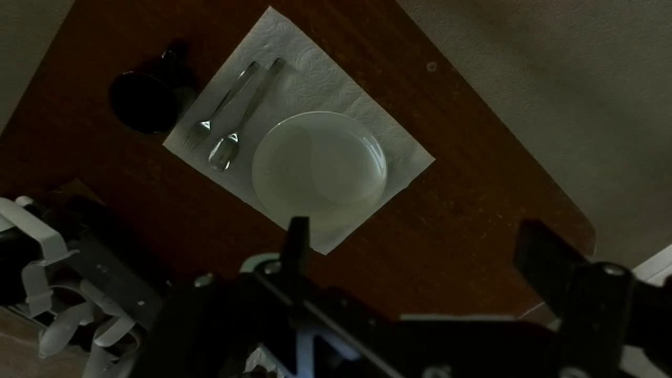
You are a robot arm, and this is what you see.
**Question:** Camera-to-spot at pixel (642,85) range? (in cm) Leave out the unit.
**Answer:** 128.9

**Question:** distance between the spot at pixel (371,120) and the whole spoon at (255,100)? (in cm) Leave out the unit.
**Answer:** 17.9

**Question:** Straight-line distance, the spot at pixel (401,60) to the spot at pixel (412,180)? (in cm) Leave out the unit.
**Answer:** 20.4

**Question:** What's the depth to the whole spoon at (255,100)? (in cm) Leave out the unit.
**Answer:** 57.7

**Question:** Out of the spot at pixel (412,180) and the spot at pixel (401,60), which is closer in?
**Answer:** spot at pixel (401,60)

